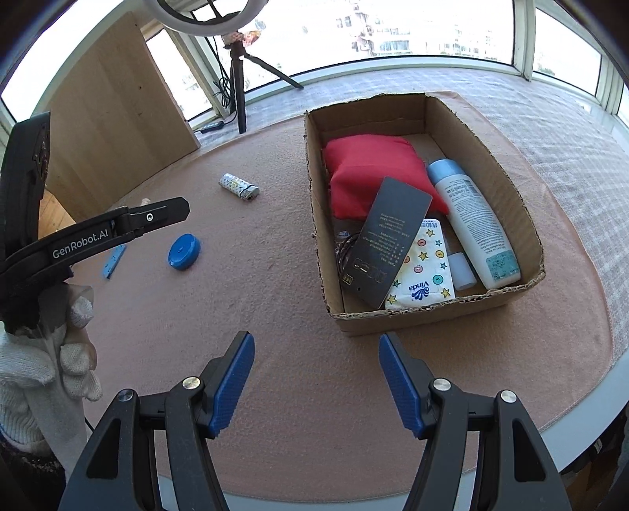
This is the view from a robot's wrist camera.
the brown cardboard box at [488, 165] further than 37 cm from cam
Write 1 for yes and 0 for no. 0
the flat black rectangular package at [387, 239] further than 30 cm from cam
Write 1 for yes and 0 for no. 0
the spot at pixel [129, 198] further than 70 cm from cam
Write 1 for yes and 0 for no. 0
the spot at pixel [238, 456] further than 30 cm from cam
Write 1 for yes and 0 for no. 0
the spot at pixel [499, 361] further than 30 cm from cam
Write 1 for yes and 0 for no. 0
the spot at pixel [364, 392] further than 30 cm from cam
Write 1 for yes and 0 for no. 0
